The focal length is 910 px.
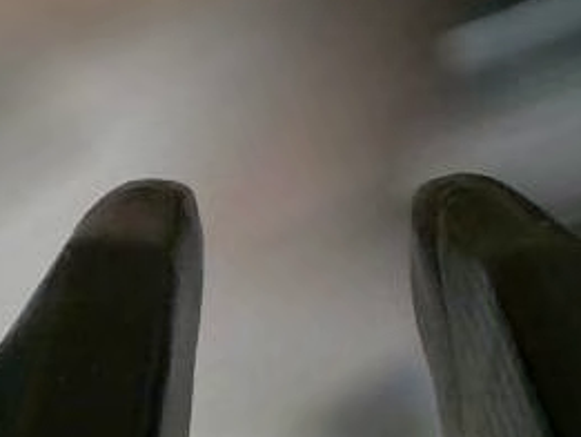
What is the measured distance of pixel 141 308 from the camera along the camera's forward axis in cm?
7.0

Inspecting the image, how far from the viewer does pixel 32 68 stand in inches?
32.82

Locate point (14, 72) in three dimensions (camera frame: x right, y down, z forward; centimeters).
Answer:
(-26.4, -13.9, 83.8)

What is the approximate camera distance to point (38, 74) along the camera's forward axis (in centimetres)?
83.7

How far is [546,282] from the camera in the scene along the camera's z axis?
72 millimetres

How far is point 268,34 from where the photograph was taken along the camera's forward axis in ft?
2.706

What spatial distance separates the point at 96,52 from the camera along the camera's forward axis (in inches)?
32.91

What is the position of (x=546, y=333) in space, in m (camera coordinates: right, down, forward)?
(0.019, 0.008, 0.069)

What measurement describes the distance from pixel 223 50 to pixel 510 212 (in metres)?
0.767

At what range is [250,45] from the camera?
827mm

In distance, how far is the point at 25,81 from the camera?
2.751 feet

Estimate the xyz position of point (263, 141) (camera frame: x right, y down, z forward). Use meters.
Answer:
(-0.026, -0.071, 0.823)

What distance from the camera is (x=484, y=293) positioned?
0.074 metres
